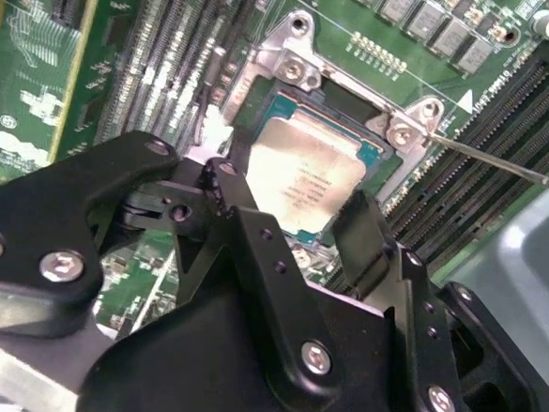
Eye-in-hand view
the spot at (91, 258) depth:
65 millimeters
sensor-to-spot at (519, 90) distance:
130 millimeters
which nearer the spot at (399, 339) vs the thin steel lever seen at (504, 163):
the spot at (399, 339)
the cpu seen at (302, 168) to the spot at (190, 222) depth separation:
35 millimeters
distance from camera to the spot at (73, 140):
126 millimeters
